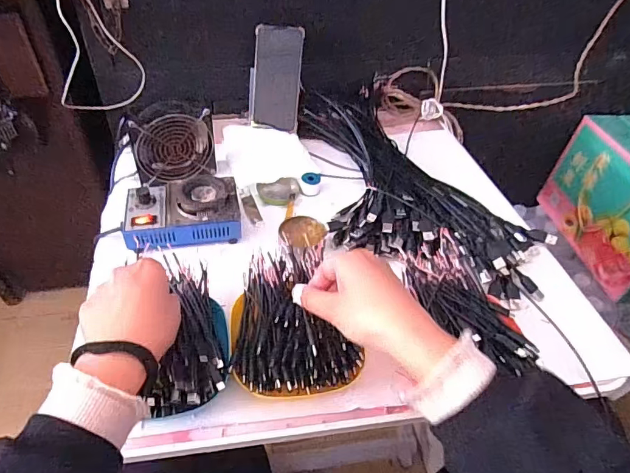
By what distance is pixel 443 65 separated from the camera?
80.3cm

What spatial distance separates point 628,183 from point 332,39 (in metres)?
0.623

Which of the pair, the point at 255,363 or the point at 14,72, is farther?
the point at 14,72

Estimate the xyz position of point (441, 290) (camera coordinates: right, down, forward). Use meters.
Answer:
(0.135, 0.059, 0.486)

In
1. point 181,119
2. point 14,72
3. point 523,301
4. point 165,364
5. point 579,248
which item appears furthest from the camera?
point 579,248

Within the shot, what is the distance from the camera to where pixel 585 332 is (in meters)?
0.550

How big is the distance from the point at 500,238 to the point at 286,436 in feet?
1.218

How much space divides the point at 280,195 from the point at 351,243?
144 millimetres

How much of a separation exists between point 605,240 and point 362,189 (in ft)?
1.951

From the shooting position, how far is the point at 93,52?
682mm

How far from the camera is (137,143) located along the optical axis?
24.04 inches

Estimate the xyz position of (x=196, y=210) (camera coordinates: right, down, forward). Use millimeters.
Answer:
(-155, -33, 557)

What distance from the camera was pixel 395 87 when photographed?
821 millimetres

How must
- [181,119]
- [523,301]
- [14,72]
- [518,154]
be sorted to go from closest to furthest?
1. [523,301]
2. [181,119]
3. [14,72]
4. [518,154]

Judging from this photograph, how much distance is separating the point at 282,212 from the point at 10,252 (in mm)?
777

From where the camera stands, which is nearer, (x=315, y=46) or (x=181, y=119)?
(x=181, y=119)

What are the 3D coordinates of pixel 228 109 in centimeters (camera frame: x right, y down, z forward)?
(-16.1, -23.6, 80.1)

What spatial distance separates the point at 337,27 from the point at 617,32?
550 millimetres

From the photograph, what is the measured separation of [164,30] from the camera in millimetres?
683

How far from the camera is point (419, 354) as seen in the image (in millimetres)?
311

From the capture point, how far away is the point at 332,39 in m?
0.786

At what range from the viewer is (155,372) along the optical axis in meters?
0.381

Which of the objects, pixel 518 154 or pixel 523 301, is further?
pixel 518 154
